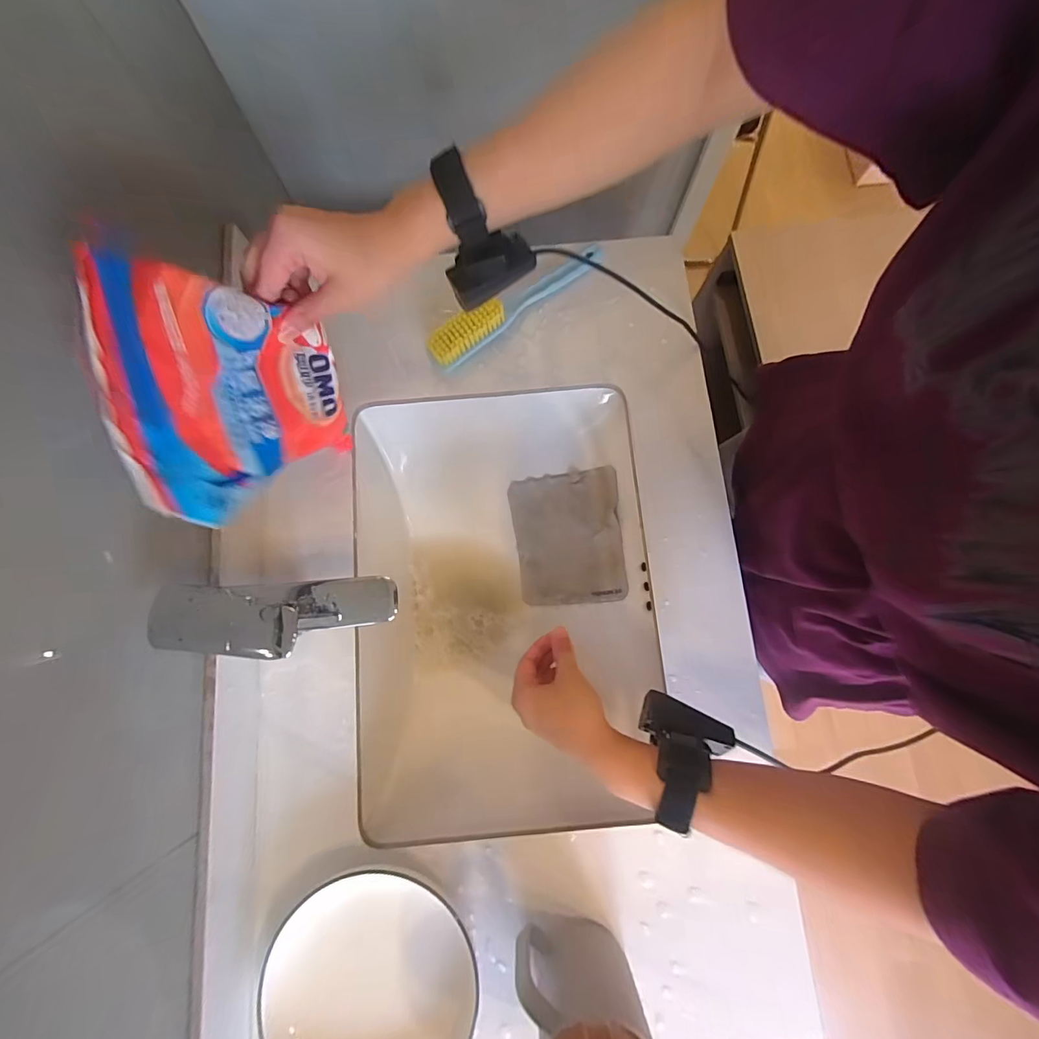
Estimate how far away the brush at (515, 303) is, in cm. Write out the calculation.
Edge pixels: (434, 362), (596, 245)
Physical size across the line of sight ≈ 22.4 cm
Size in the image = √((596 - 434)² + (362 - 245)²) = 200 px
Focal length ≈ 450 px
Depth = focal length × physical size / size in the image = 450 × 22.4 / 200 = 50.4 cm
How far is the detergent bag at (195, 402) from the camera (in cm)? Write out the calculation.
Edge pixels: (204, 276), (206, 528)
Physical size across the line of sight ≈ 18.7 cm
Size in the image = √((206 - 204)² + (528 - 276)²) = 252 px
Depth = focal length × physical size / size in the image = 450 × 18.7 / 252 = 33.4 cm
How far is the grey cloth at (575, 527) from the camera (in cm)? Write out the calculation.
Edge pixels: (562, 473), (577, 604)
Physical size across the line of sight ≈ 16.7 cm
Size in the image = √((577 - 562)² + (604 - 473)²) = 132 px
Depth = focal length × physical size / size in the image = 450 × 16.7 / 132 = 56.9 cm
